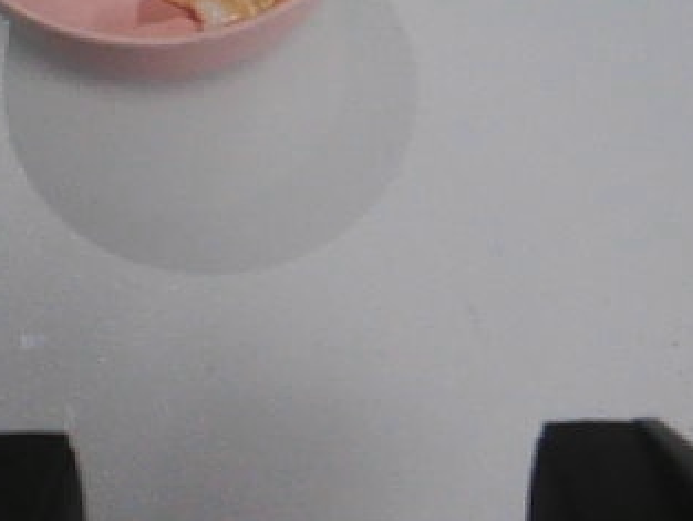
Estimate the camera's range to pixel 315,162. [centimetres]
35.1
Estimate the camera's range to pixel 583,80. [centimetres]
37.0
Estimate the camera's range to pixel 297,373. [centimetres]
32.6
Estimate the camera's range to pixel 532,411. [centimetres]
32.9
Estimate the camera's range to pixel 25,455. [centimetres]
9.7
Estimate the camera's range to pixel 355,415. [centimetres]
32.3
